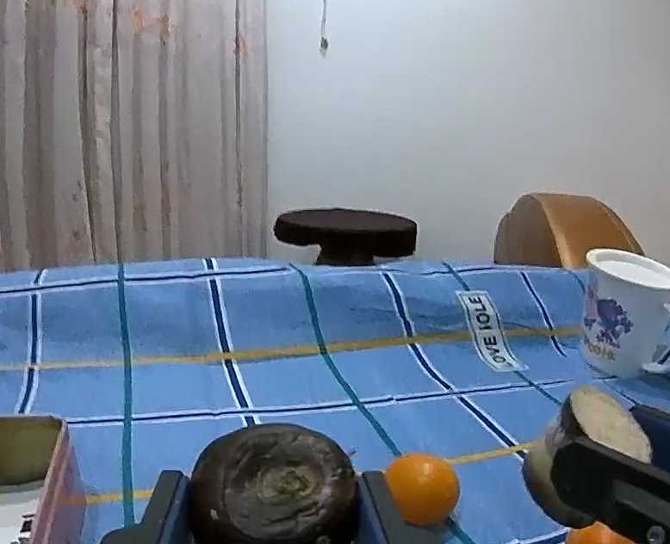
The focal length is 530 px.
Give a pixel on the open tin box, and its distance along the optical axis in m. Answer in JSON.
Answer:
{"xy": [58, 447], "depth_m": 0.199}

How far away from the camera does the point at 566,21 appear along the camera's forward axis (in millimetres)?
2242

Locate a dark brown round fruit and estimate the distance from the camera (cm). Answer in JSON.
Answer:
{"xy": [276, 503], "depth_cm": 10.1}

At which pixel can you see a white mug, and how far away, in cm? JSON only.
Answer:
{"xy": [629, 318], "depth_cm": 41.2}

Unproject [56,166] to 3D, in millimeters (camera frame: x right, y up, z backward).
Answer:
(-739, 310, -1277)

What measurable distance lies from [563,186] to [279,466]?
8.757 ft

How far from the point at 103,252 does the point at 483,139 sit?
1.85 m

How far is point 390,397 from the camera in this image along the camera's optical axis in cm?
36.5

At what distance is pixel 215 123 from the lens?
2156mm

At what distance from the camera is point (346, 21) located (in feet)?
8.17

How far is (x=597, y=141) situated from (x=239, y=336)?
250.6 cm

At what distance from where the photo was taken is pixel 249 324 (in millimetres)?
422

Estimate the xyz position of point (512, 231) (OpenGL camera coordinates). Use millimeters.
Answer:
(655, 160, -1878)

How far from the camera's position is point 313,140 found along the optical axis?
266.7cm

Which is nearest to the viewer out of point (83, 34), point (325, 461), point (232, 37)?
point (325, 461)

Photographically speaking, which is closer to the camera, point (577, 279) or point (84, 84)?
point (577, 279)

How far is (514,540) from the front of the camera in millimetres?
224

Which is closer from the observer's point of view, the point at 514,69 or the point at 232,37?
the point at 232,37

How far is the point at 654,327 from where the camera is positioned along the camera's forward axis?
16.07 inches

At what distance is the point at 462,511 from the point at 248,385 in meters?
0.18
